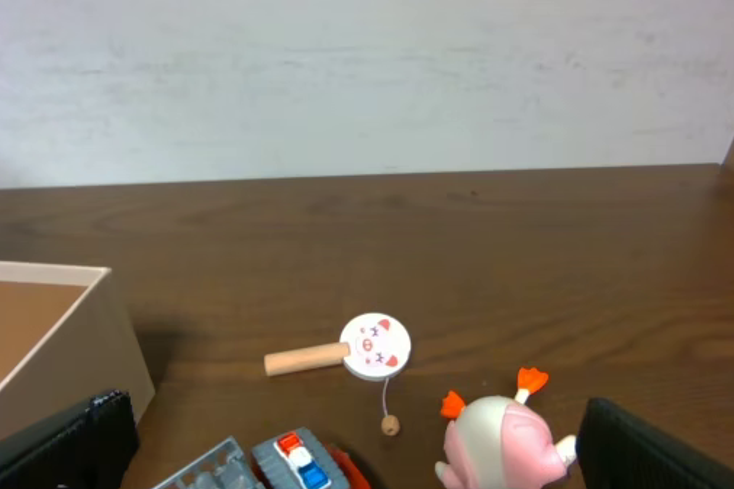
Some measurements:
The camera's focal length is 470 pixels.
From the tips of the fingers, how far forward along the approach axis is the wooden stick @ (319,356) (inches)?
7.7
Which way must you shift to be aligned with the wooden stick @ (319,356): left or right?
left
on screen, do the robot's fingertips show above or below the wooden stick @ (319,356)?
below
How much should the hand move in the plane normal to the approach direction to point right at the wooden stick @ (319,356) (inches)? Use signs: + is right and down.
[-0.9, 4.9]
